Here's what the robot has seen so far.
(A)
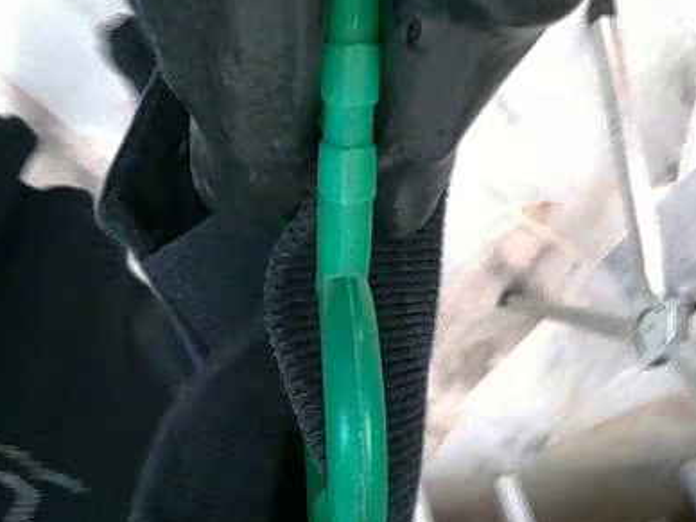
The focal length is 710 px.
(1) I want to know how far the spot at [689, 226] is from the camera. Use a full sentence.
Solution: Looking through the camera, the spot at [689, 226] is about 41.2 inches away.
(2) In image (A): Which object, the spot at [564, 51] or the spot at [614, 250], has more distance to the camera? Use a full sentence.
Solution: Seen from the camera, of the spot at [564, 51] and the spot at [614, 250] the further one is the spot at [614, 250].
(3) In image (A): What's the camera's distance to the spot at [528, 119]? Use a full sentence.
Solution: The camera sees the spot at [528, 119] at a depth of 35.6 inches.
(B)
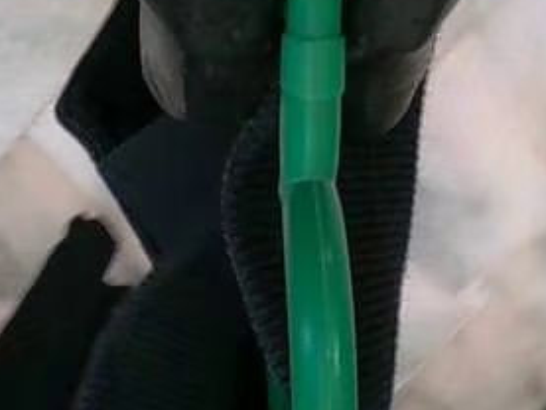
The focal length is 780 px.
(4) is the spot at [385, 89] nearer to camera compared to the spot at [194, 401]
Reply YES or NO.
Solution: YES
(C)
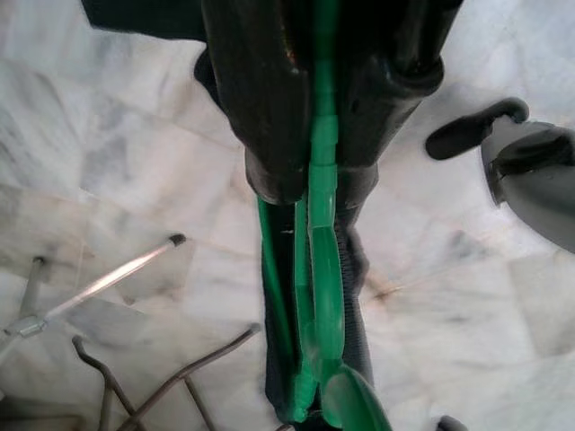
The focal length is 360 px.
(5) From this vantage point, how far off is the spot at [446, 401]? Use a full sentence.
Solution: Relative to the camera, the spot at [446, 401] sits at a depth of 40.9 inches.
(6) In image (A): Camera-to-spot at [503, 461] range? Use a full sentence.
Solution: The spot at [503, 461] lies at roughly 52.2 inches from the camera.
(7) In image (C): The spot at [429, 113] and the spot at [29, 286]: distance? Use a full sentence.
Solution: In the real scene, the spot at [429, 113] and the spot at [29, 286] are separated by 38.7 inches, point to point.
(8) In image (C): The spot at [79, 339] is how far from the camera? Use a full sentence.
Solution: The camera sees the spot at [79, 339] at a depth of 42.7 inches.
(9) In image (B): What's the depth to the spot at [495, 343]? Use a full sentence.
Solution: The spot at [495, 343] lies at roughly 41.4 inches from the camera.
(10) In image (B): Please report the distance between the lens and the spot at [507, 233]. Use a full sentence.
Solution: The camera is separated from the spot at [507, 233] by 37.3 inches.
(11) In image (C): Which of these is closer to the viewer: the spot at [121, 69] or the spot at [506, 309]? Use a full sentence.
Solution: Comparing the spot at [121, 69] with the spot at [506, 309], the nearer to the camera is the spot at [121, 69].
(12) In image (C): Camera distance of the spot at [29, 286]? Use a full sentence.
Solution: Relative to the camera, the spot at [29, 286] sits at a depth of 33.3 inches.
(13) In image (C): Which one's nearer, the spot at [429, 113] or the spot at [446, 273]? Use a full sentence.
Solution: Between the spot at [429, 113] and the spot at [446, 273], the one closer to the camera is the spot at [429, 113].
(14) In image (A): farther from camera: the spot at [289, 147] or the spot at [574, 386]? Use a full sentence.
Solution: Of the spot at [289, 147] and the spot at [574, 386], the one with the larger depth is the spot at [574, 386].
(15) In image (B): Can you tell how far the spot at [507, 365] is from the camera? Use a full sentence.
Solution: The distance from the camera to the spot at [507, 365] is 42.3 inches.
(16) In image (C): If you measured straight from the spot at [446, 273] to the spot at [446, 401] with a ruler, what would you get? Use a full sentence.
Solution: Between the spot at [446, 273] and the spot at [446, 401], the distance is 18.0 inches.
